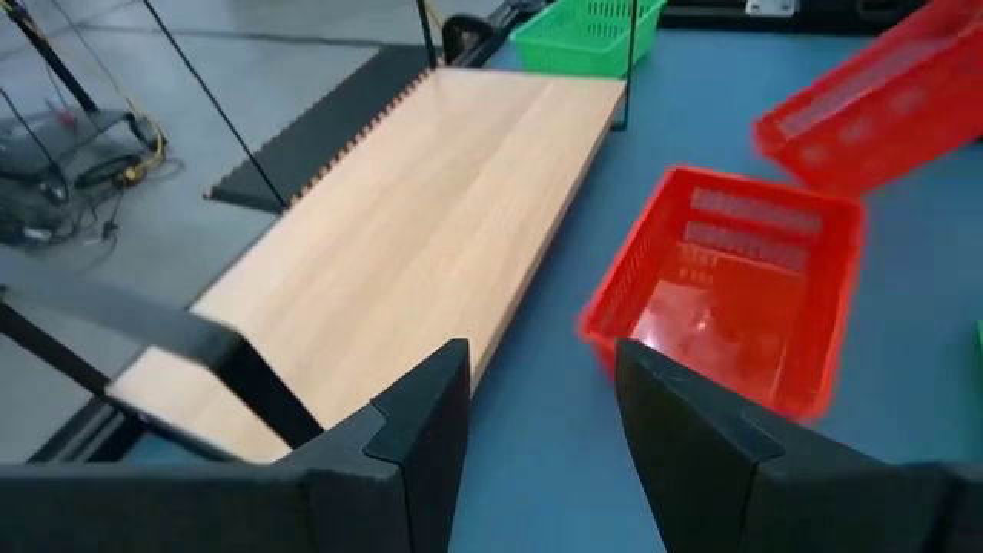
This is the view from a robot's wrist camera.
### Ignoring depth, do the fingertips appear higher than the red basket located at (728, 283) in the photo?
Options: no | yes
no

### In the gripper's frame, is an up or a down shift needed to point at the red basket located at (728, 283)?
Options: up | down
down

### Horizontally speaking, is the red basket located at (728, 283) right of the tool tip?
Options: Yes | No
Yes

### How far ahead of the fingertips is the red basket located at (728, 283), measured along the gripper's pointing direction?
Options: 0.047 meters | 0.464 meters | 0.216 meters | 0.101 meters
0.216 meters

